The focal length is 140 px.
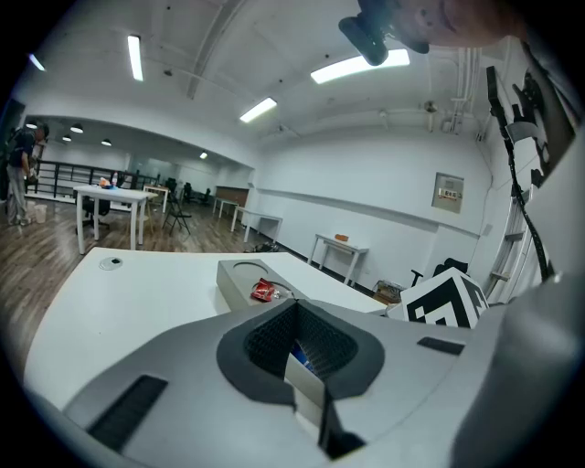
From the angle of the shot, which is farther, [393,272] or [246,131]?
[246,131]

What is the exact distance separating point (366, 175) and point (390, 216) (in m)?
0.839

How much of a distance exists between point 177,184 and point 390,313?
21.893 feet

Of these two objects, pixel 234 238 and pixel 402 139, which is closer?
pixel 402 139

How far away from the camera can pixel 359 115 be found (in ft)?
6.494

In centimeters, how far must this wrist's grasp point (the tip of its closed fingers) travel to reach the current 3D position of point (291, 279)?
36.6

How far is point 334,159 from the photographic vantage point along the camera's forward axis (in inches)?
104.26

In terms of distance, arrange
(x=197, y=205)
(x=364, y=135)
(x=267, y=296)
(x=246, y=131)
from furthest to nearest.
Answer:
1. (x=197, y=205)
2. (x=246, y=131)
3. (x=364, y=135)
4. (x=267, y=296)

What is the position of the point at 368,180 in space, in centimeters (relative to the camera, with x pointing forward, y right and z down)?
(219.6, 130.7, -91.8)

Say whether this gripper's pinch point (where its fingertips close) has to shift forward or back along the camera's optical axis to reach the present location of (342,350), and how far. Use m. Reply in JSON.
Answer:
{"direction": "back", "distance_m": 0.050}

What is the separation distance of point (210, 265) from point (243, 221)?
449.2 cm

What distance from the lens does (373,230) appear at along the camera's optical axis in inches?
85.52

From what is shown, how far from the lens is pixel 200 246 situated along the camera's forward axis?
6.813 ft

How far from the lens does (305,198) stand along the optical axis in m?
3.129

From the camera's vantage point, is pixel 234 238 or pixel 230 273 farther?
pixel 234 238

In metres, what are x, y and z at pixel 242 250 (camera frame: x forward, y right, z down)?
(2.515, -0.984, 0.352)

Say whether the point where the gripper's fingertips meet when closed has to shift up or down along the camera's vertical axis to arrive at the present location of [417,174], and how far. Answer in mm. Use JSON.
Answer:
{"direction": "up", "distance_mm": 975}

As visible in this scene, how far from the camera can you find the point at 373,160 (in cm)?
213.3

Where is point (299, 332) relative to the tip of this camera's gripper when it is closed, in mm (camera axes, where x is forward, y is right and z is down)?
(-16, -4, 24)

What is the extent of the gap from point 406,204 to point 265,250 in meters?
2.568

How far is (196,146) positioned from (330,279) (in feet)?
14.684

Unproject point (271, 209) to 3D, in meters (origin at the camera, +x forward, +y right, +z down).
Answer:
(3.885, -0.650, -0.646)

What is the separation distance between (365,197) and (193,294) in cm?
257.0

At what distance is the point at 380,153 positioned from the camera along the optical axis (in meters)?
2.041

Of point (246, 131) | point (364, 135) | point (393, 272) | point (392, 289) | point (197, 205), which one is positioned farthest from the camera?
point (197, 205)

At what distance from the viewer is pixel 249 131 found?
3648 millimetres

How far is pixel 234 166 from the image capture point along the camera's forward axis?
16.902 ft
